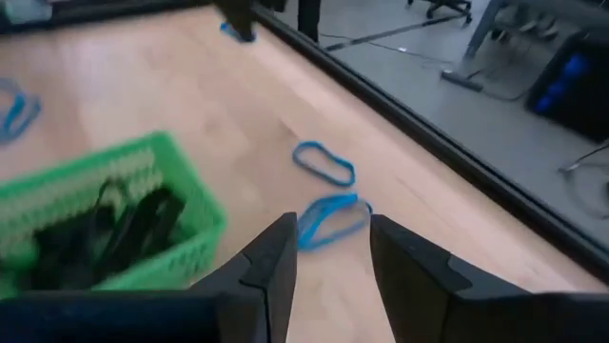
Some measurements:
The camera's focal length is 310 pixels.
Centering the tool tip on the green basket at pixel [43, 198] calls for a sideways translation of 197 millimetres left.
The green basket lies ahead of the gripper tips, along the gripper axis, by 100 millimetres.
